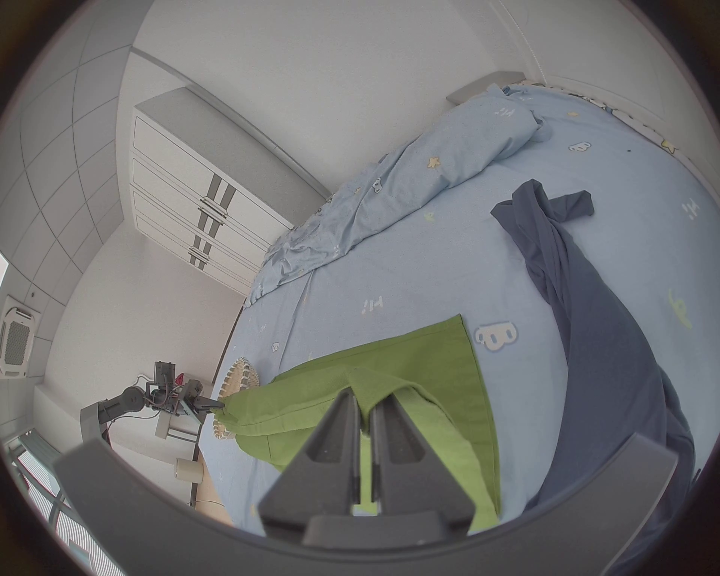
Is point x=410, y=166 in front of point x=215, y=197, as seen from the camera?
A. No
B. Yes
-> B
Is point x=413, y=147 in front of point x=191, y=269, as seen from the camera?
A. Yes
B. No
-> A
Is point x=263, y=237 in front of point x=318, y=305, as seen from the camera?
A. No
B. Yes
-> A
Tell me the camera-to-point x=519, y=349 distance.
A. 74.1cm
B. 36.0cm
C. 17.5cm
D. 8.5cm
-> C
